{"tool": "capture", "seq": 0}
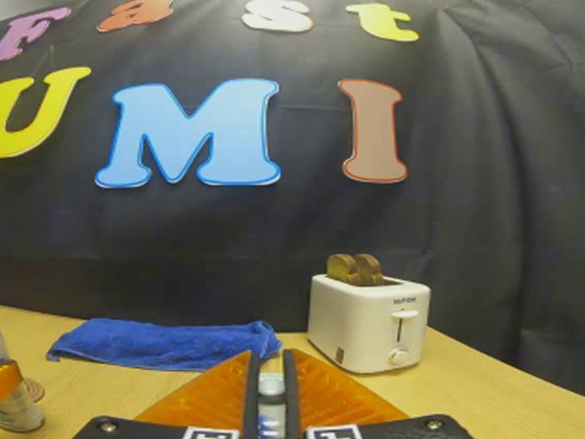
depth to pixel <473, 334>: 61.7 centimetres
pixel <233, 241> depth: 60.8 centimetres
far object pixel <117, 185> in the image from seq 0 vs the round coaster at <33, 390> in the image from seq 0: pixel <117, 185> in the image from seq 0
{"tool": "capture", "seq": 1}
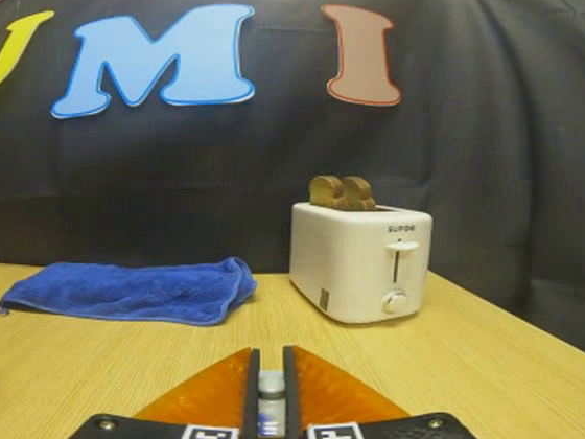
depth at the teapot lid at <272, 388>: 10.3 centimetres
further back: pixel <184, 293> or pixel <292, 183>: pixel <292, 183>
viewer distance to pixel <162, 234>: 53.6 centimetres
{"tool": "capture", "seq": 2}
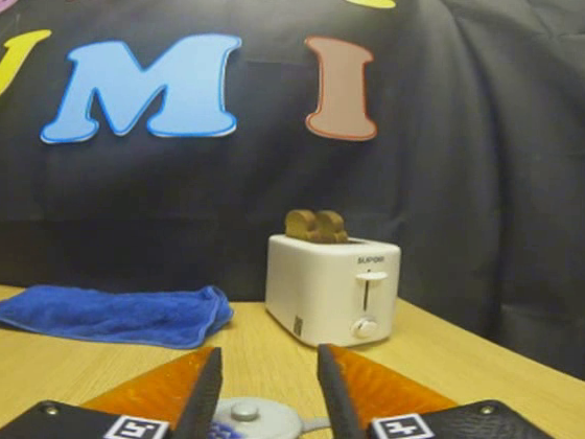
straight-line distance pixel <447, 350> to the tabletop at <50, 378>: 51.0 centimetres
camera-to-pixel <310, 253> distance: 40.1 centimetres
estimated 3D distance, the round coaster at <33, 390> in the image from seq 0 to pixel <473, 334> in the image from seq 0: 86.7 centimetres
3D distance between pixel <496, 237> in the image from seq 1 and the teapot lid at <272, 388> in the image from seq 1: 64.9 centimetres
